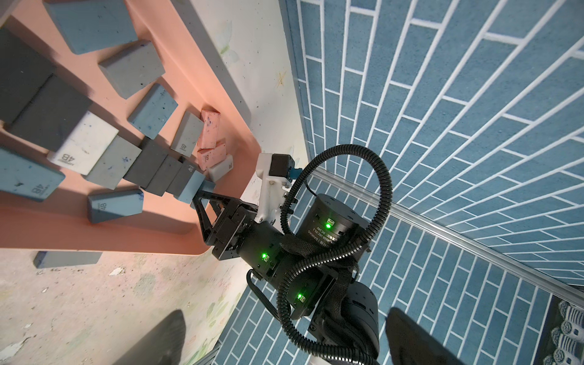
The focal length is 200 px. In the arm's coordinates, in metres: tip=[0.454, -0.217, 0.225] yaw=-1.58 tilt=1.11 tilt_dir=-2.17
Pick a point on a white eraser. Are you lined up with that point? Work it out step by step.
White eraser: pixel (88, 141)
Where the gripper would land, going straight down: (56, 150)
Offset right in the picture: about 0.019 m
Offset up in the picture: about -0.005 m, after correcting for the viewing angle (in raw pixels, the point is above the landing spot)
Picture right, in the arm's axes = (cos(yaw), sin(yaw)) = (cos(-1.58), sin(-1.58)) = (-0.009, -1.000)
Picture up, in the arm's axes = (-sin(yaw), cos(yaw)) = (1.000, -0.009)
Move = offset right * picture right + offset up * picture up = 0.019 * (-0.009, -1.000) + (-0.005) * (1.000, -0.009) = (-0.005, -0.019) m
New position = tip + move = (0.454, -0.217) + (-0.005, -0.019) = (0.449, -0.236) m
Length of the move = sqrt((-0.005)^2 + (-0.019)^2) = 0.01965 m
Lined up (within 0.02 m)? 0.01965 < 0.02, so yes
